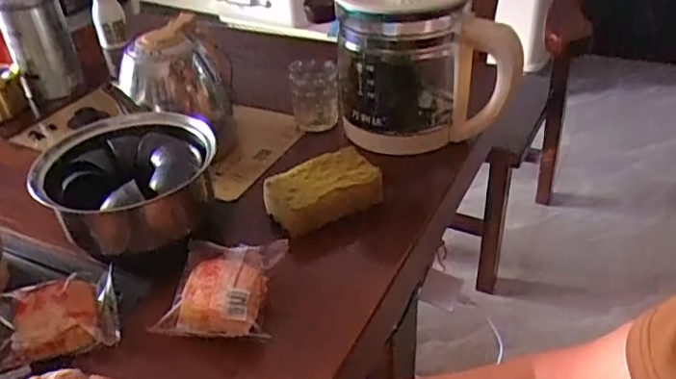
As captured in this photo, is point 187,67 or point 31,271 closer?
point 31,271

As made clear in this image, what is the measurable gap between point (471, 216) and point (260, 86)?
0.693m

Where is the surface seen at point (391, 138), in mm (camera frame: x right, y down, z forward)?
(63, -61, 700)

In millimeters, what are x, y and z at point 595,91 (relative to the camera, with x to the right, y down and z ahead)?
(1160, -440, 2665)

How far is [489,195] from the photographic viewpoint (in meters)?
1.522

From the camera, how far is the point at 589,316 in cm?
152.4

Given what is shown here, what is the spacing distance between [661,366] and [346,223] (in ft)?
1.191

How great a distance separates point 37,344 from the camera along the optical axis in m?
0.467

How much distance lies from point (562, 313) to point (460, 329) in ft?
1.001

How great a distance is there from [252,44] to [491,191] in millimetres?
773

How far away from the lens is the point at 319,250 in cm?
67.7

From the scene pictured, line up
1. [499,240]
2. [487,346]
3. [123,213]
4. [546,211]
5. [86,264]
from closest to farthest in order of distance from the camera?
1. [123,213]
2. [86,264]
3. [487,346]
4. [499,240]
5. [546,211]

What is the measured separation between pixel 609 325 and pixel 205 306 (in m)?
1.371

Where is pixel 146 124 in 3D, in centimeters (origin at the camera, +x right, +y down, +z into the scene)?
(-19.5, -6.6, 60.2)

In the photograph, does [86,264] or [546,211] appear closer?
[86,264]

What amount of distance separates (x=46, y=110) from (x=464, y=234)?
3.338 ft

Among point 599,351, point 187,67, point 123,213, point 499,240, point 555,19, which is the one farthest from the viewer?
point 499,240

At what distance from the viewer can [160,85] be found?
679 mm

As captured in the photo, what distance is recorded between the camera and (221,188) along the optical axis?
67.2cm

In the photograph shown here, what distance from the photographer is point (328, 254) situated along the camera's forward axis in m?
0.686

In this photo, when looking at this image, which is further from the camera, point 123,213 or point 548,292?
point 548,292

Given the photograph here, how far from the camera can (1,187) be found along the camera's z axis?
0.775 metres

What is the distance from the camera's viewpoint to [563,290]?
5.073ft
